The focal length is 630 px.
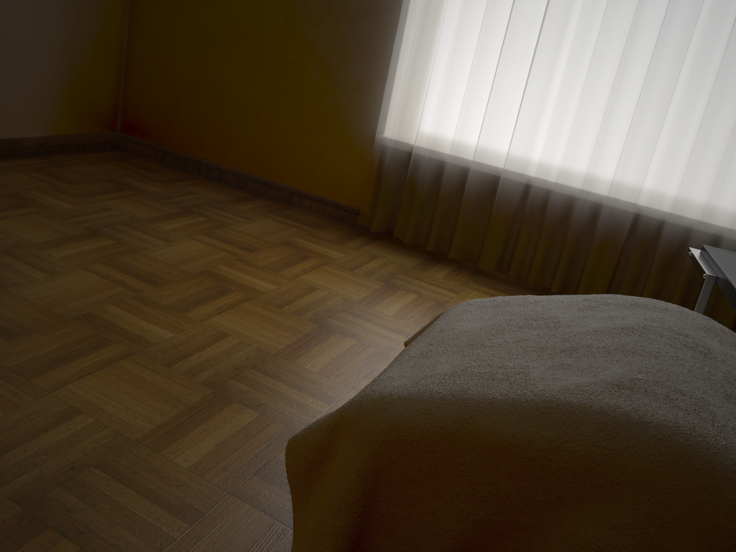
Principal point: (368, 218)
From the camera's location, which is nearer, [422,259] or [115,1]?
[422,259]

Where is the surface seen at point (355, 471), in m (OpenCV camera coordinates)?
(-0.02, 0.40, 0.99)

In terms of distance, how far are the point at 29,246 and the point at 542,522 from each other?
197 cm

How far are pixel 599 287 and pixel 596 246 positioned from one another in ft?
0.58

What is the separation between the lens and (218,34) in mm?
3331

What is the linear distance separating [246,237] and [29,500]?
1.62 m

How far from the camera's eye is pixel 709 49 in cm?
230

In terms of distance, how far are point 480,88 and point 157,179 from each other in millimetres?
1725

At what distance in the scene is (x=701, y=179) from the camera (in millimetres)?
2387

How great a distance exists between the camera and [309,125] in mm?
3181

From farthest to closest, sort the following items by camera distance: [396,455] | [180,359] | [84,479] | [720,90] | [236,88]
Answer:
[236,88] > [720,90] > [180,359] > [84,479] > [396,455]

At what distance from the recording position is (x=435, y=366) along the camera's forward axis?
1082 millimetres

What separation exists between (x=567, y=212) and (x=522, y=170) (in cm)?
25

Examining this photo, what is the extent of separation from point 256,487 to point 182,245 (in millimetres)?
1367

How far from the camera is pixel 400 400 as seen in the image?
989 mm

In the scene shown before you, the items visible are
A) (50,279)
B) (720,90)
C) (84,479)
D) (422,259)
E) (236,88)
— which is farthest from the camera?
(236,88)

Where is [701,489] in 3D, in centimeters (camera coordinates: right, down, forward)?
(42, 34, 79)

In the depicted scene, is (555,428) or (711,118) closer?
(555,428)

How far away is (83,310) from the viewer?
1854mm

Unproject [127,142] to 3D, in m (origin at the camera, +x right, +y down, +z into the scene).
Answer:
(-1.41, -0.45, 3.74)

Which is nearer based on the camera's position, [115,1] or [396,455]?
[396,455]

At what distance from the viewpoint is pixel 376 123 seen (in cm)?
302

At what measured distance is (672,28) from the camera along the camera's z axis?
2326 mm
